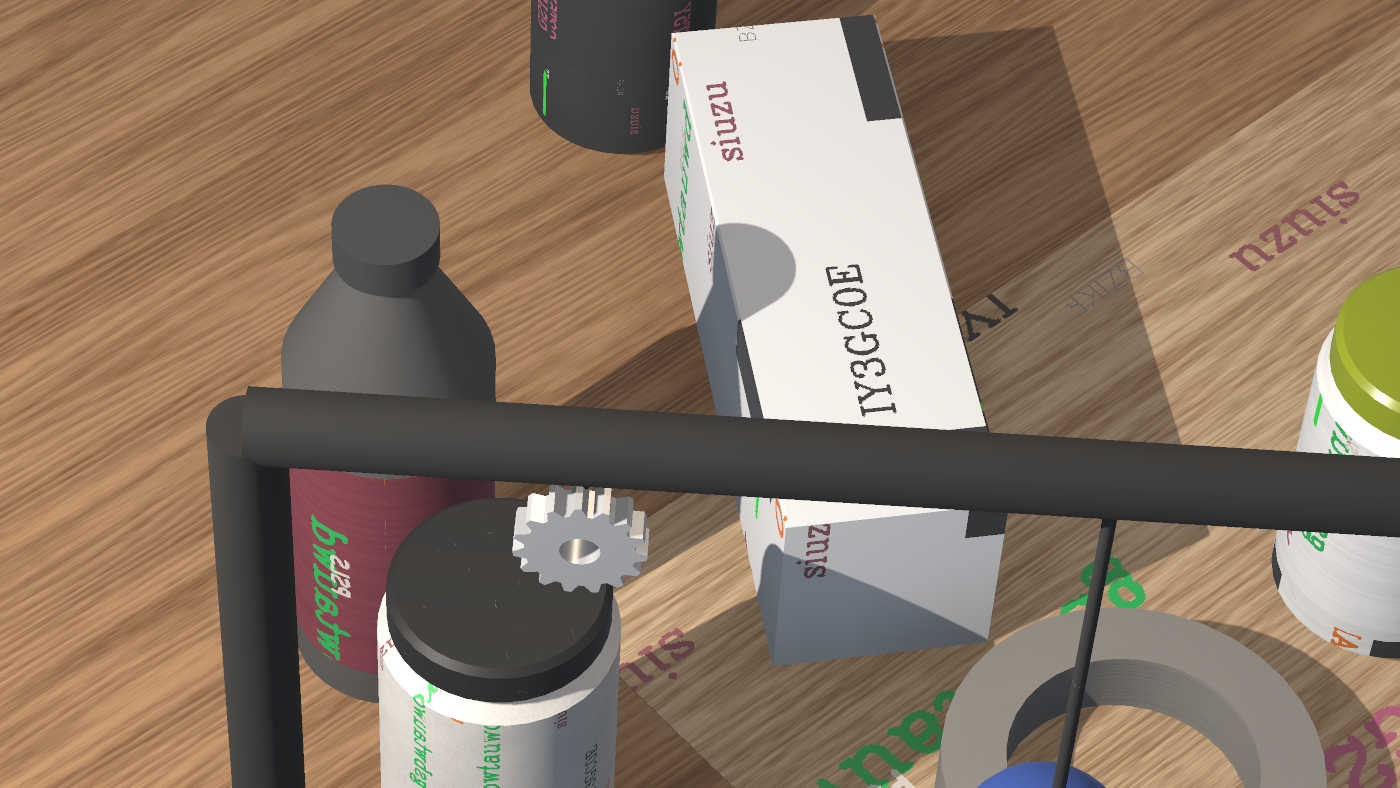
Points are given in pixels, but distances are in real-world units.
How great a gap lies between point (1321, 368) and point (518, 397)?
26.7 centimetres

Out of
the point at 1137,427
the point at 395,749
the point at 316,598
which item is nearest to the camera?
the point at 395,749

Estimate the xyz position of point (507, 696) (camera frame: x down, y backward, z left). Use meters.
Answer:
(0.082, -1.148, 0.052)

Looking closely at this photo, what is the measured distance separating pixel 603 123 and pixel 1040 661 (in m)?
0.26

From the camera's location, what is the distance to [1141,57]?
4.865 ft

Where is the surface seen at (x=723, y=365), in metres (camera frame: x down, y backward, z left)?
(-0.009, -1.344, -0.007)

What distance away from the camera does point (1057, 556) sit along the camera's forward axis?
133.9 centimetres

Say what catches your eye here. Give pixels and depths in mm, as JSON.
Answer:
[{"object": "box", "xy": [826, 323], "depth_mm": 1304}, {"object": "gear", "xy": [580, 537], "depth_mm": 887}]

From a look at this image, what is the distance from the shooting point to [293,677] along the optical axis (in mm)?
937

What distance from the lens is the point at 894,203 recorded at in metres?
1.34

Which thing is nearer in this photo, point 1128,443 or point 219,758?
point 1128,443

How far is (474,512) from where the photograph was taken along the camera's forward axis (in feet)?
3.85

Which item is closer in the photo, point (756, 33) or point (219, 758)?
point (219, 758)

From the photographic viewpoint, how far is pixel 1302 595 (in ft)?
4.30

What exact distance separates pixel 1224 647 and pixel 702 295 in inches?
8.27

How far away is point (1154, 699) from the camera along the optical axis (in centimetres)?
129.8

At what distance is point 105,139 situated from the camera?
1.44 m

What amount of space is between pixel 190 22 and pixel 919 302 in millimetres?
311
